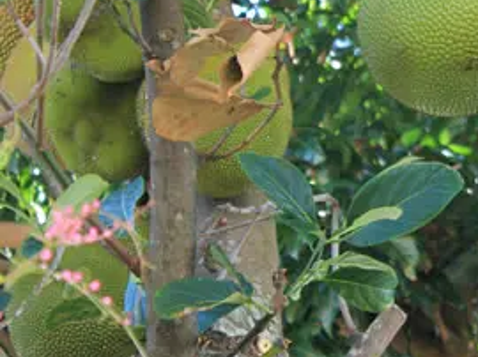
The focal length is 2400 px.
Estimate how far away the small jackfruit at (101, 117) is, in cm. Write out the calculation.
Edge pixels: (79, 68), (79, 176)
True size ≈ 11.8 cm
Size in the image = 176 − 68 = 108 px
Depth = focal length × true size ÷ size in the image = 2400 × 11.8 ÷ 108 = 262.2 cm
